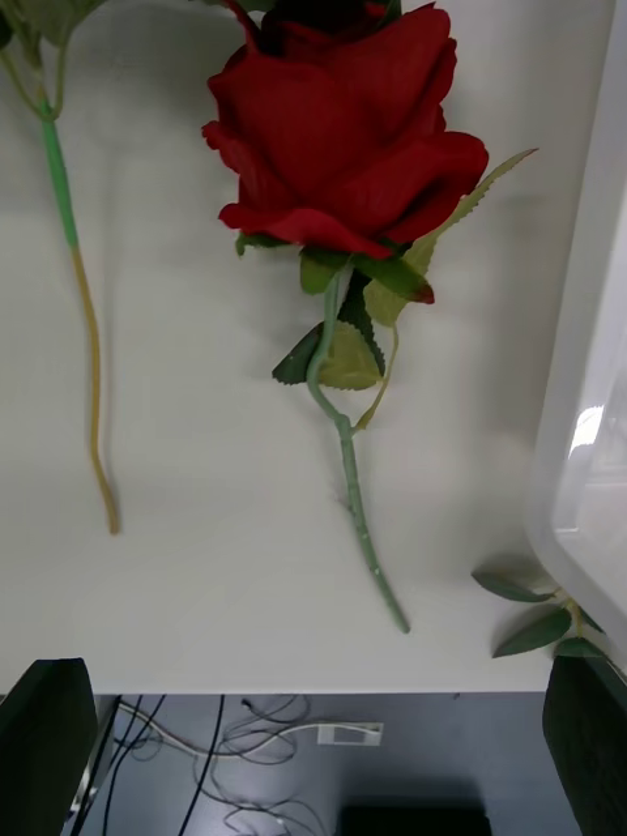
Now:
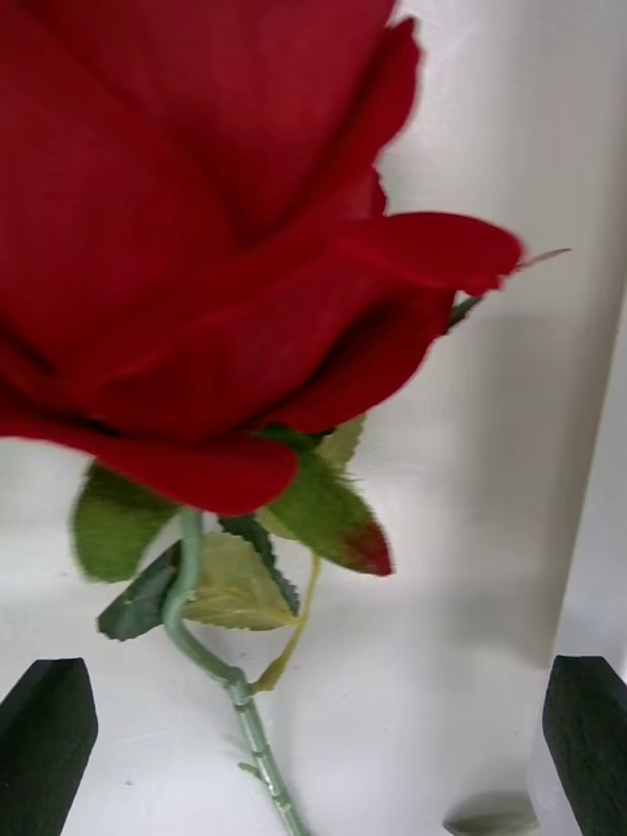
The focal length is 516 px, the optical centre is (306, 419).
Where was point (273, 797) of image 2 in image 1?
[357, 527]
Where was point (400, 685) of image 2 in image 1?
[445, 453]
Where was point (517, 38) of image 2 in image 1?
[531, 20]
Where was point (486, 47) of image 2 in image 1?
[512, 27]
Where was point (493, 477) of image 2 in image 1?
[511, 305]
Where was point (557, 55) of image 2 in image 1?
[556, 28]
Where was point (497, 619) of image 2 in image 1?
[512, 409]
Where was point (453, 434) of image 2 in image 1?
[485, 274]
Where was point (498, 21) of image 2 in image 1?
[519, 11]
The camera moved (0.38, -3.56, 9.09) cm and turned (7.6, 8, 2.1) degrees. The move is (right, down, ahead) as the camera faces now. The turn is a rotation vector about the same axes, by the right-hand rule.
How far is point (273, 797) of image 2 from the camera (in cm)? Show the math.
Match in image 1: (357, 527)
Lens distortion: small
With the camera's turn undone = (357, 527) rotated by (-7.6, -8, -2.1) degrees = (291, 600)
Disparity in y = 600 - 797 = -197 px
Pixels from centre = 600 - 419 = 181 px
Depth = (focal length * move down - pixels from centre * move ahead) / disparity = (516 * (-3.56) - 181 * 9.09) / (-197) = (-1836.96 - 1645.29) / (-197) = -3482.25 / (-197) = 17.7 cm
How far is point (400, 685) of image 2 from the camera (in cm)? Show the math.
Match in image 1: (445, 453)
Lens distortion: small
With the camera's turn undone = (445, 453) rotated by (-7.6, -8, -2.1) degrees = (374, 517)
Disparity in y = 517 - 685 = -168 px
Pixels from centre = 517 - 419 = 98 px
Depth = (focal length * move down - pixels from centre * move ahead) / disparity = (516 * (-3.56) - 98 * 9.09) / (-168) = (-1836.96 - 890.82) / (-168) = -2727.78 / (-168) = 16.2 cm
